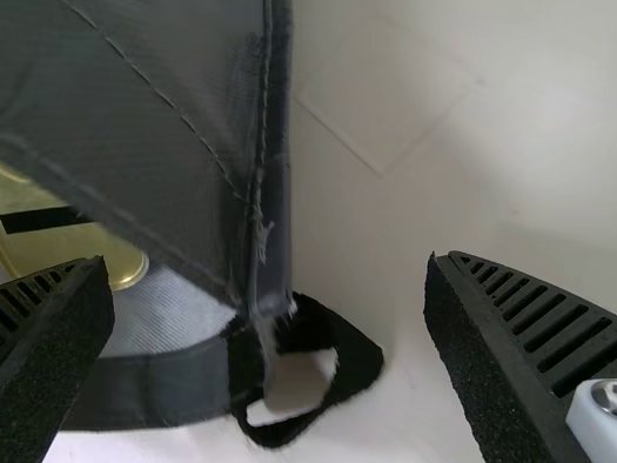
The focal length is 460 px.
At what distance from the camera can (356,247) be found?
0.172 m

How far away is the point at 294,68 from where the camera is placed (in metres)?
0.214

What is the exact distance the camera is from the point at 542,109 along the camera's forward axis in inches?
6.25

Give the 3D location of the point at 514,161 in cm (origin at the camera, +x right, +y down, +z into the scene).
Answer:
(7.0, -2.4, 15.7)

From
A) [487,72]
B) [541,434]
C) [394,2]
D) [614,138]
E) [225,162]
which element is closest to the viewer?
[541,434]

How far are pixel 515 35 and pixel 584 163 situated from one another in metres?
0.057

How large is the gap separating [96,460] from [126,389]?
0.126 feet

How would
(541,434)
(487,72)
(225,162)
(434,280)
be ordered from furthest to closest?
1. (487,72)
2. (434,280)
3. (225,162)
4. (541,434)

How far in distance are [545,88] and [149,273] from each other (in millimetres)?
174

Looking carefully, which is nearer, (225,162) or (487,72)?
(225,162)

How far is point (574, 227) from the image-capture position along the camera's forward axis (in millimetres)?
143

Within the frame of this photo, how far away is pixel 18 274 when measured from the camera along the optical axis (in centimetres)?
18.8

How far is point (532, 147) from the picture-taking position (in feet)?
0.512

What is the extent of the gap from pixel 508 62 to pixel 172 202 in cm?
14.5

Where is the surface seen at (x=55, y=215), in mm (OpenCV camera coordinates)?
(-98, -6, 176)

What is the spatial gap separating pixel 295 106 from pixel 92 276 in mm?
128

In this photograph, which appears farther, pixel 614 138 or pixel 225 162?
pixel 614 138

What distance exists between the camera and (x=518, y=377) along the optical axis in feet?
0.236

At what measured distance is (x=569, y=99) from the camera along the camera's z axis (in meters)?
0.156

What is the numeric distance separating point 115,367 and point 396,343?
0.116 meters

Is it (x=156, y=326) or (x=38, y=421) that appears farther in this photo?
(x=156, y=326)

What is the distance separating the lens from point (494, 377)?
77 millimetres

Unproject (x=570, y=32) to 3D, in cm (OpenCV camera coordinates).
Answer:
(9.2, -7.0, 16.3)
